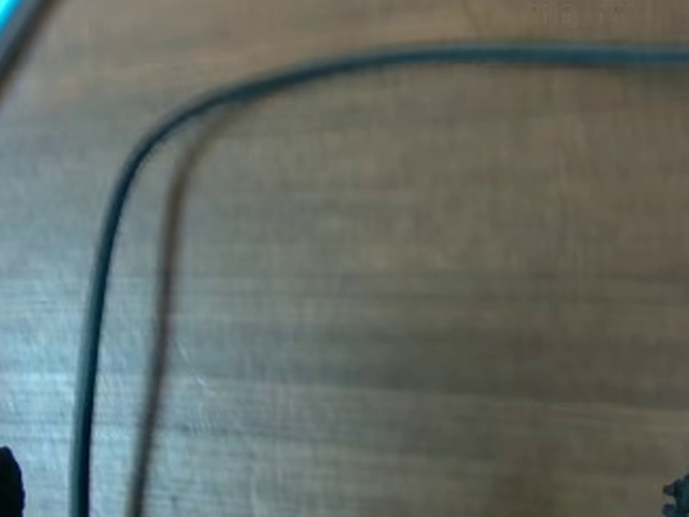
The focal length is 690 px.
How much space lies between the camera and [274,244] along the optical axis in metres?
0.168

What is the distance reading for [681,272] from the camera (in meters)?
0.139

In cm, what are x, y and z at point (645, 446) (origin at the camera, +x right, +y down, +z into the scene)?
(5.7, 3.5, 12.9)

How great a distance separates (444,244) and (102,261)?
0.089m

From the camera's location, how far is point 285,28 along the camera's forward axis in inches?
7.64

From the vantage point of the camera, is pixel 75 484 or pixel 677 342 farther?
pixel 75 484

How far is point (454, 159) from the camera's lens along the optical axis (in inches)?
6.43

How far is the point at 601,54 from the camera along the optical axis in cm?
16.3

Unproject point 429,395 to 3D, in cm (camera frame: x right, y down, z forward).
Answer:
(1.8, 2.8, 14.4)

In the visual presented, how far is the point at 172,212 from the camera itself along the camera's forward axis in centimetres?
18.0

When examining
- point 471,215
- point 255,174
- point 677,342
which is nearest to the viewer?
point 677,342

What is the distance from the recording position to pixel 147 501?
152mm

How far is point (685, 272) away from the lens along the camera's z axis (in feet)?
0.455

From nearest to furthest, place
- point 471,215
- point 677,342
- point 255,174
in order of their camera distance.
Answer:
point 677,342 < point 471,215 < point 255,174

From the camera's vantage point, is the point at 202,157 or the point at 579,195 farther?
the point at 202,157

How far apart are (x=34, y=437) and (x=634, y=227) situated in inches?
5.73

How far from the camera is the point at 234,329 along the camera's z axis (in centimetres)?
16.2

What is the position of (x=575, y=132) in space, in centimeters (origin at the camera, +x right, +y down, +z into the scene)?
(5.4, -2.9, 15.7)

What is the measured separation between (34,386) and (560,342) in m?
0.125

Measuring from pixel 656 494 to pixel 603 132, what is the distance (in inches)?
3.08

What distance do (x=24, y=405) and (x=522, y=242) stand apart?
0.125m

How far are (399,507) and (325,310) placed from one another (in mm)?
45

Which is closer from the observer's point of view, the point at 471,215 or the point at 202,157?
the point at 471,215
